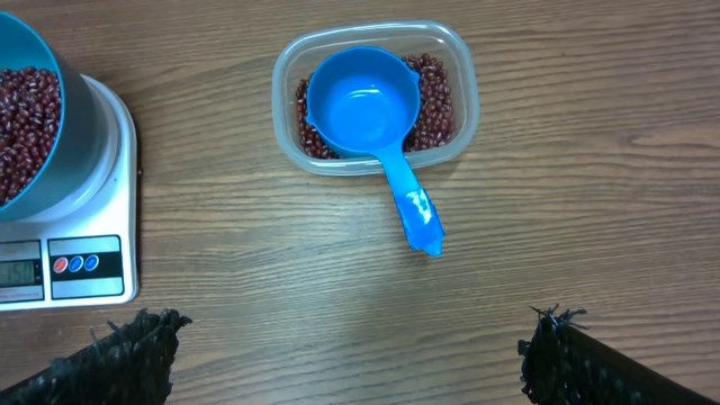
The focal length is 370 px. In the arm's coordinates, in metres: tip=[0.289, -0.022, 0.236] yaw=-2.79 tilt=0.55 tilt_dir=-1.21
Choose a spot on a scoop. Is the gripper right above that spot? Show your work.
Scoop: pixel (366, 101)
Spot straight below the gripper: (359, 269)
Gap right in the picture ≈ 0.005 m
Gap up in the picture ≈ 0.150 m
Picture right, in the arm's axes = (cos(yaw), sin(yaw)) = (cos(-2.79), sin(-2.79)) = (-0.939, -0.344)
Picture up, in the arm's axes = (-sin(yaw), cos(yaw)) = (0.344, -0.939)
Move = gap right × picture right + gap up × picture up = 0.005 × (-0.939, -0.344) + 0.150 × (0.344, -0.939) = (0.047, -0.143) m
Target = tip + move = (0.289, -0.022) + (0.047, -0.143) = (0.336, -0.165) m
Distance to move = √(0.047² + (-0.143)²) = 0.151 m
Lined up (within 0.02 m)? 0.151 ≥ 0.02, so no
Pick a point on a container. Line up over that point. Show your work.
Container: pixel (451, 68)
Spot straight below the gripper: (359, 269)
Gap right in the picture ≈ 0.077 m
Gap up in the picture ≈ 0.171 m
Picture right, in the arm's axes = (cos(yaw), sin(yaw)) = (cos(-2.79), sin(-2.79)) = (-0.939, -0.344)
Picture up, in the arm's axes = (-sin(yaw), cos(yaw)) = (0.344, -0.939)
Move = gap right × picture right + gap up × picture up = 0.077 × (-0.939, -0.344) + 0.171 × (0.344, -0.939) = (-0.013, -0.187) m
Target = tip + move = (0.289, -0.022) + (-0.013, -0.187) = (0.276, -0.209) m
Distance to move = √((-0.013)² + (-0.187)²) = 0.187 m
Lined up to begin with (within 0.02 m)? 0.187 ≥ 0.02, so no
